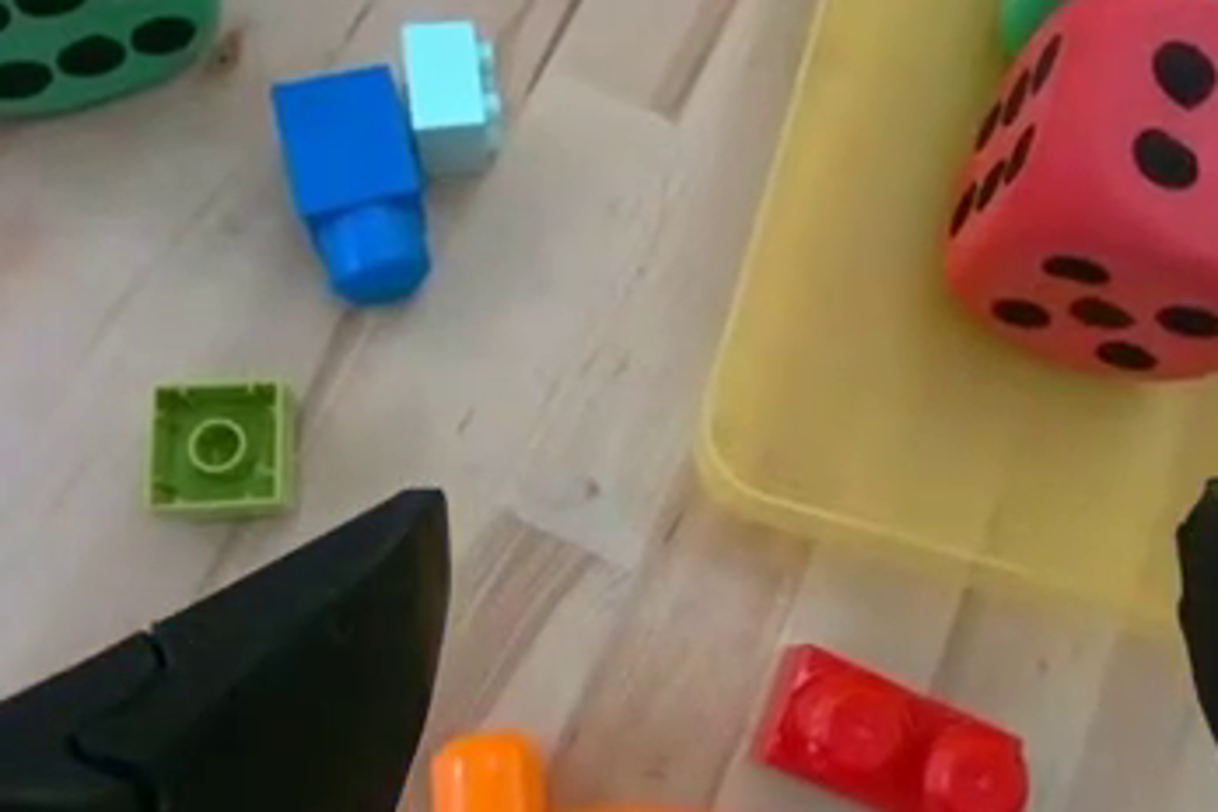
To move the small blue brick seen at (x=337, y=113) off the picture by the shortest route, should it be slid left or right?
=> left
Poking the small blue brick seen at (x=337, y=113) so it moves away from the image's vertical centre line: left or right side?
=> right
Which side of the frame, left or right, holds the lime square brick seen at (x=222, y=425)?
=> left
